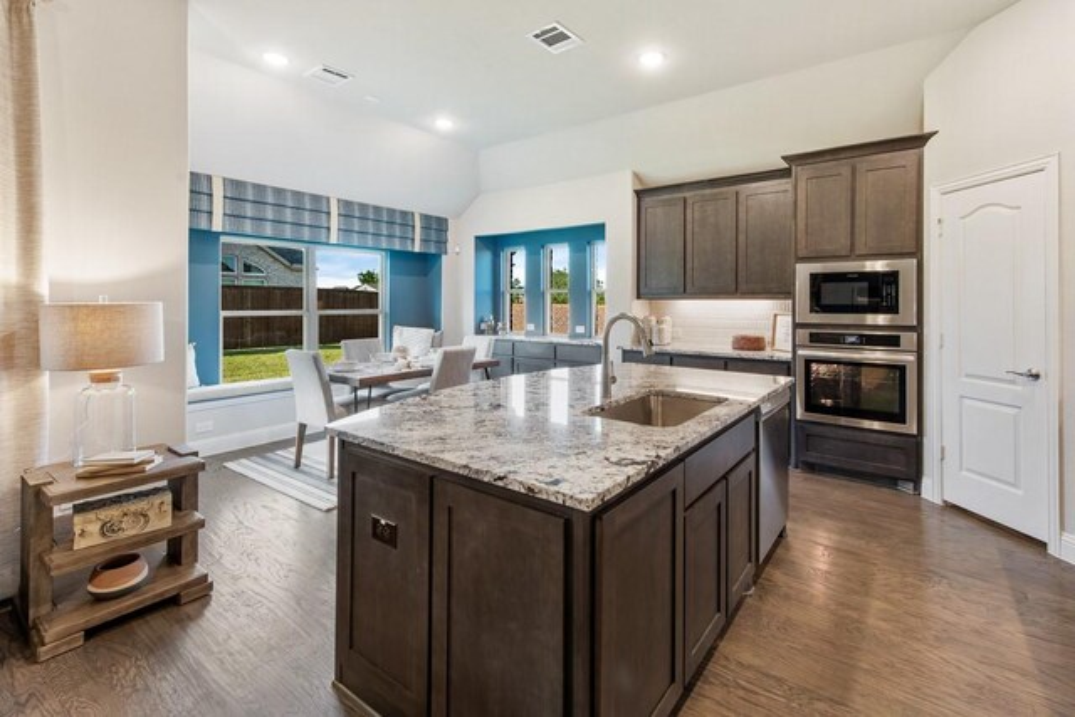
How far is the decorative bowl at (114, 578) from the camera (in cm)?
233.8
